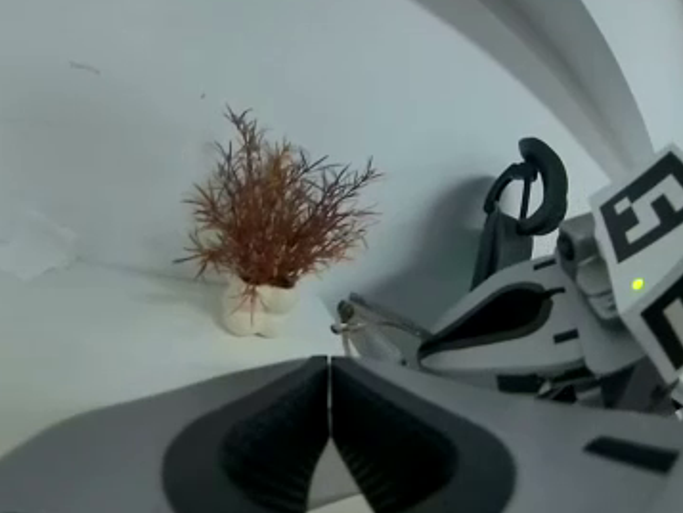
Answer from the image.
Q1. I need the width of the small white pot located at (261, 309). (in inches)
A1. Approximately 3.2 inches.

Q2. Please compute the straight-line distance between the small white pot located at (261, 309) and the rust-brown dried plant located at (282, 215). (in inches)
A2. Approximately 4.8 inches.

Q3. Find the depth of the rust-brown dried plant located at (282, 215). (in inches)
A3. Approximately 13.1 inches.

